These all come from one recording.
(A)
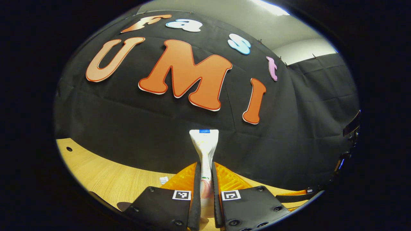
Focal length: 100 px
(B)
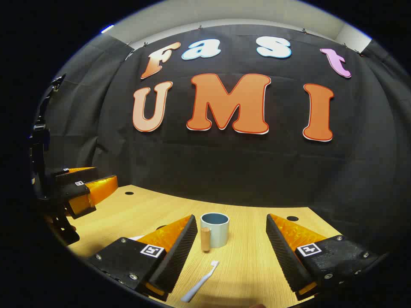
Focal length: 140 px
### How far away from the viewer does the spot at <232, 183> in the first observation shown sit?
Roughly 7.4 centimeters

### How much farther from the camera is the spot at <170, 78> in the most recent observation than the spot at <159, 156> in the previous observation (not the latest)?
21.4 centimeters

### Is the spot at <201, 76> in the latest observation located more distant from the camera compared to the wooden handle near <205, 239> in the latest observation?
Yes

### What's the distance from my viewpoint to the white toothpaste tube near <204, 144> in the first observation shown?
Roughly 14.1 centimeters

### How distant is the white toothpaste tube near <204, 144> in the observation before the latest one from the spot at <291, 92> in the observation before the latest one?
Roughly 111.5 centimeters

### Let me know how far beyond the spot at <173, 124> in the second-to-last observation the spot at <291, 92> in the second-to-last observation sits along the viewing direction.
Roughly 34.7 centimeters

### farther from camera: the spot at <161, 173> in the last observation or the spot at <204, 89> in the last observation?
The spot at <161, 173> in the last observation

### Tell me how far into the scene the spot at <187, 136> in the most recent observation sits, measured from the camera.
Roughly 61.9 centimeters

